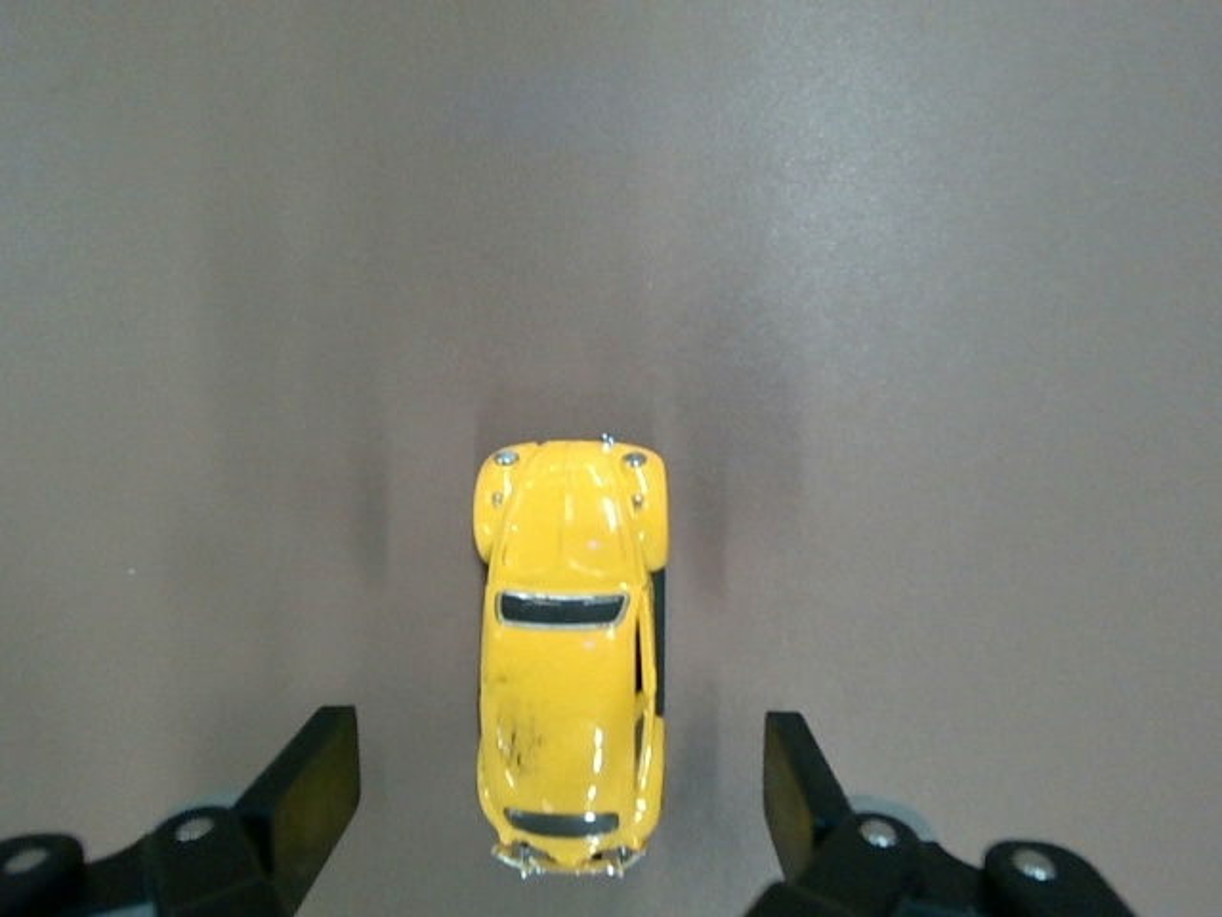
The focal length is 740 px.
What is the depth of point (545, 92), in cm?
18.1
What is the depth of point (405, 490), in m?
0.188
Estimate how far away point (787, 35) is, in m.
0.178
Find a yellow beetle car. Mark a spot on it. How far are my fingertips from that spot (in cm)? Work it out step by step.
Where the fingertips would meet: at (567, 730), depth ≈ 16.4 cm
Yellow beetle car: at (569, 511), depth ≈ 16.1 cm
Forward = object depth - fingertip depth = 16.1 - 16.4 = -0.3 cm
Right of the fingertips ≈ 0.1 cm
Down from the fingertips ≈ -4.9 cm
Straight-line distance = √(forward² + right² + down²) = √((-0.3)² + 0.1² + (-4.9)²) = 4.9 cm
